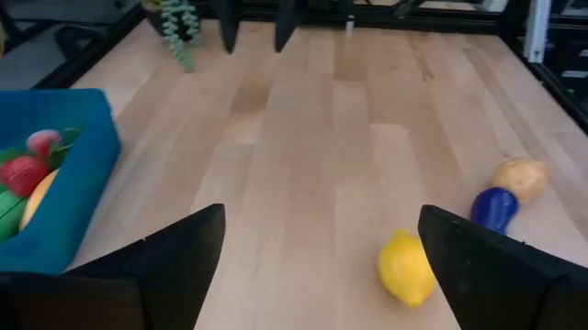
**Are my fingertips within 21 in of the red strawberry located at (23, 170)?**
yes

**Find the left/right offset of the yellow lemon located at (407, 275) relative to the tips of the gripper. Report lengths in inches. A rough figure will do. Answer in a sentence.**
In the left-right direction, the yellow lemon located at (407, 275) is displaced from the claw by 3 in to the right.

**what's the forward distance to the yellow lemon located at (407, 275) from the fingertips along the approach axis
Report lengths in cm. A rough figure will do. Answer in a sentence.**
In the pointing direction, the distance still to close between the jaws and the yellow lemon located at (407, 275) is 8 cm.

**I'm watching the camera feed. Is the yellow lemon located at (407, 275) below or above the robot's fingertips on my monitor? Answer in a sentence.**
In the frame, the yellow lemon located at (407, 275) is below the robot's fingertips.

